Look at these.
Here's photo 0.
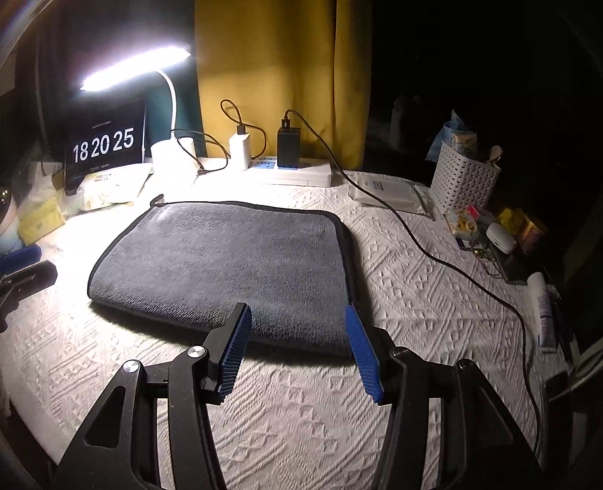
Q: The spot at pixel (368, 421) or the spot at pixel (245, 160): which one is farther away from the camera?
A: The spot at pixel (245, 160)
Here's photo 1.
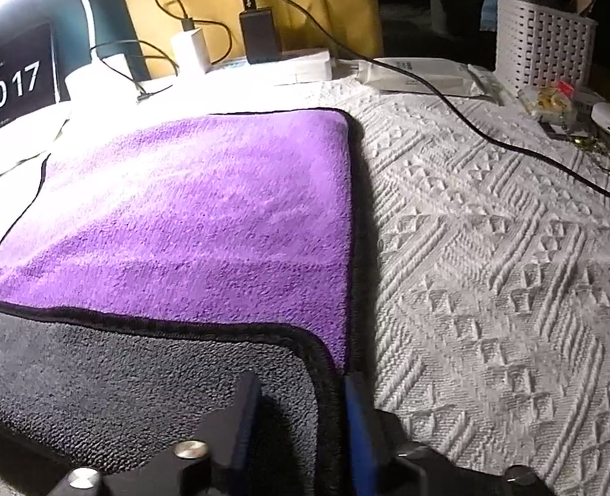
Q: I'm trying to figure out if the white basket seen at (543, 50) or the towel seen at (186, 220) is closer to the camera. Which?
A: The towel
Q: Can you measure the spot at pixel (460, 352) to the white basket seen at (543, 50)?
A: 345 millimeters
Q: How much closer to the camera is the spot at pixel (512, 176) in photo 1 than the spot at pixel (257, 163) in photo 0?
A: 182 millimeters
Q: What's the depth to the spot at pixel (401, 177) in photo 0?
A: 446 millimeters
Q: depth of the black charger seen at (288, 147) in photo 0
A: 365 millimeters
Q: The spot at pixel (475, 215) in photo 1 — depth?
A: 194 millimeters
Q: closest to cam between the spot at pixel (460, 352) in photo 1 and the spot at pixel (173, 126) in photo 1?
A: The spot at pixel (460, 352) in photo 1
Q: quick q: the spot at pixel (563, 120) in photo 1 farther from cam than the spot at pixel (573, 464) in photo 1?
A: Yes
